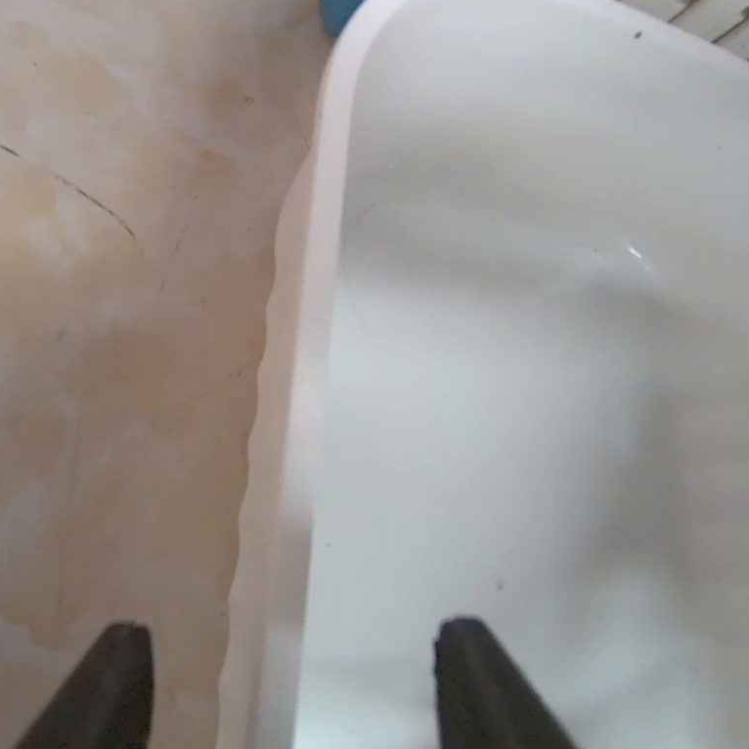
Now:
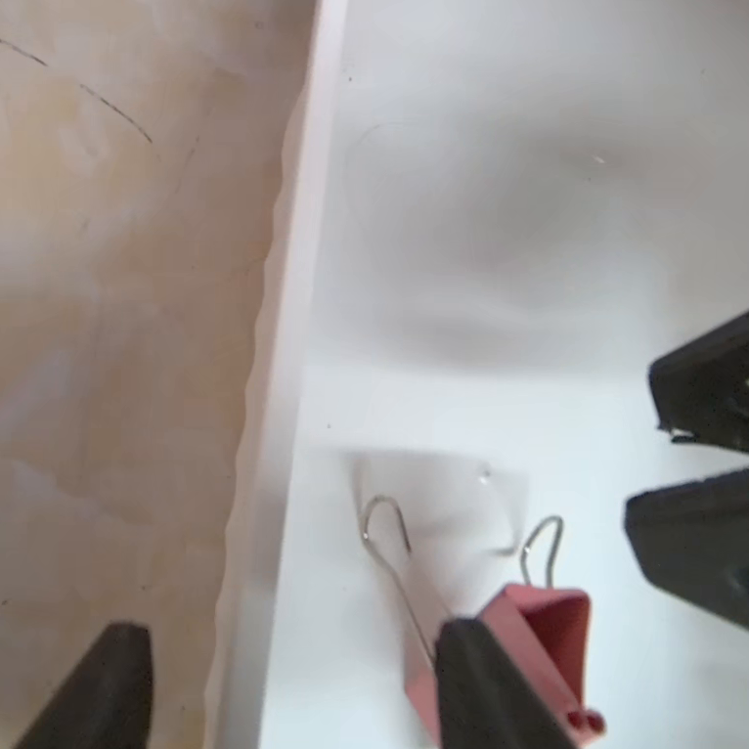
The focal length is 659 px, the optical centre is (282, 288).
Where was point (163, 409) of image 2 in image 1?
[150, 539]
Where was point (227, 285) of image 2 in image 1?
[218, 392]
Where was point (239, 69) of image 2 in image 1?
[227, 150]
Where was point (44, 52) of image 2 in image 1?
[15, 140]
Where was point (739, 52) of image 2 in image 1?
out of view
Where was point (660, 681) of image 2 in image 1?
out of view
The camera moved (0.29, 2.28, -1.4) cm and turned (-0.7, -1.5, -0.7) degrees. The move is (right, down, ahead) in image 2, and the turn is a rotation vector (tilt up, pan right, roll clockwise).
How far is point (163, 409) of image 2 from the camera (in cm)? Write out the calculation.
Match in image 1: (150, 539)
Lens distortion: small, but non-square pixels can throw off triangulation
Depth by eye ≈ 16.4 cm
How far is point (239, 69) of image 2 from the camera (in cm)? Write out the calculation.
Match in image 1: (227, 150)
Lens distortion: small, but non-square pixels can throw off triangulation
Depth by eye ≈ 19.7 cm
